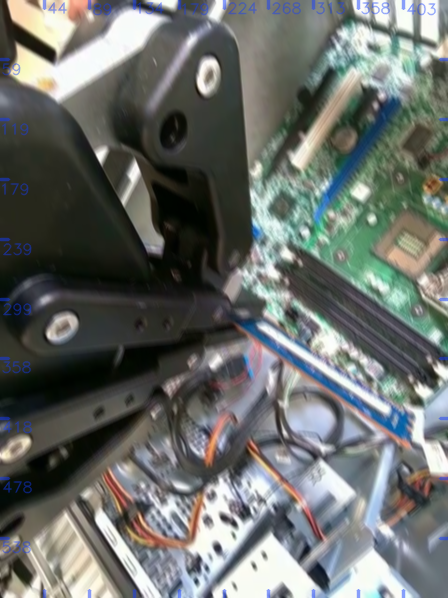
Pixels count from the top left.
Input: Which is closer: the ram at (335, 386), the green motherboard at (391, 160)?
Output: The ram
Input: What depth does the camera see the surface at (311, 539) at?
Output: Around 295 millimetres
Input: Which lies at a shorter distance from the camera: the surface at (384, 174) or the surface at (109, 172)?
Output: The surface at (109, 172)
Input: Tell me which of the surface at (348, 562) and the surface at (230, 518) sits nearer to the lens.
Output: The surface at (348, 562)
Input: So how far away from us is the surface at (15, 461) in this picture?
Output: Around 66 millimetres
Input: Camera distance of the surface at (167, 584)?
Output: Around 246 millimetres
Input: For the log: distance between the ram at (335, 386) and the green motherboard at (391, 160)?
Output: Around 236 millimetres
